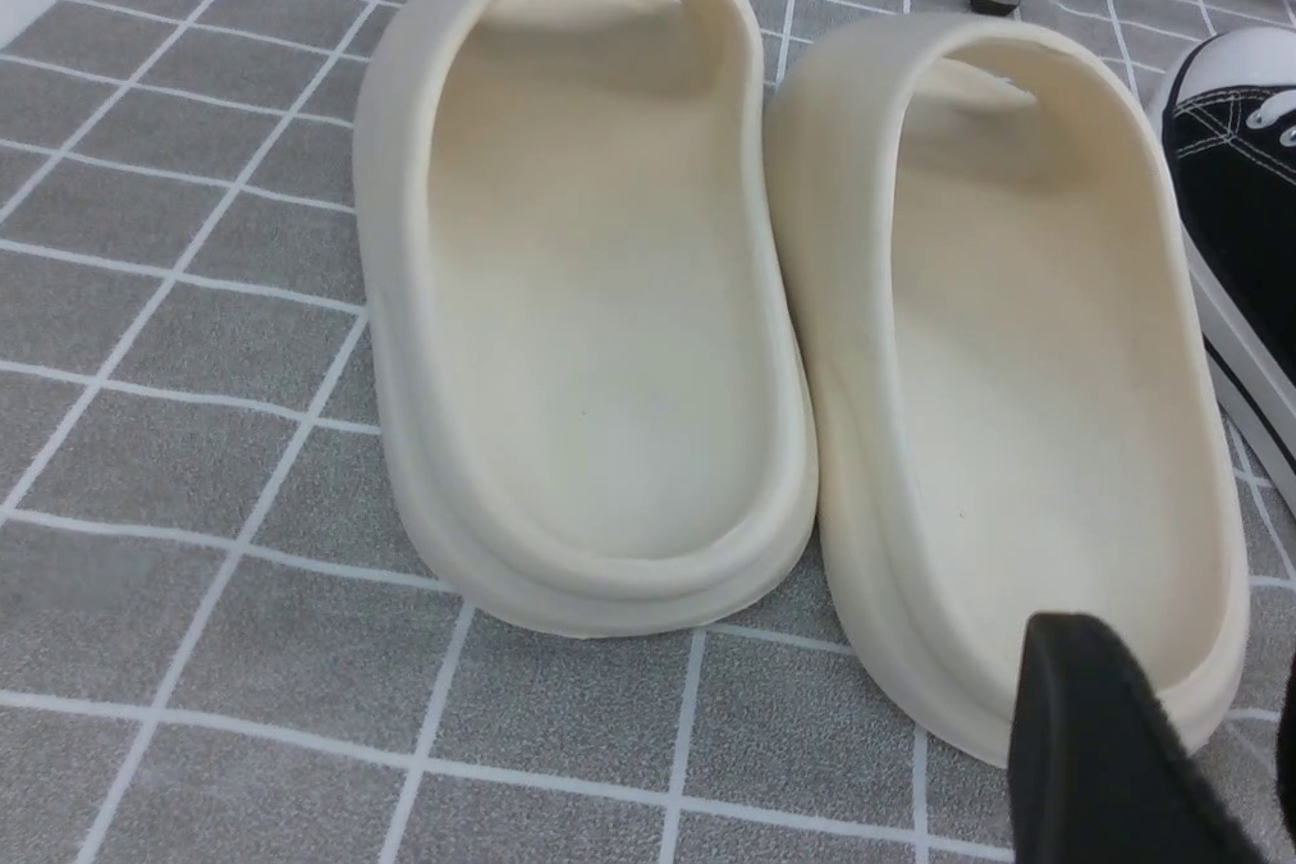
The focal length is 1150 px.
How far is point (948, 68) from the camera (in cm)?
31.0
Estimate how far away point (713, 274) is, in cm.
27.9
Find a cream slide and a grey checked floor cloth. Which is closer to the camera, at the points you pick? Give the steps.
Cream slide: at (594, 394), depth ≈ 25.8 cm
Grey checked floor cloth: at (242, 699), depth ≈ 21.4 cm
Depths: 21.4 < 25.8
Closer: grey checked floor cloth
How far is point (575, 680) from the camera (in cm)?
22.9
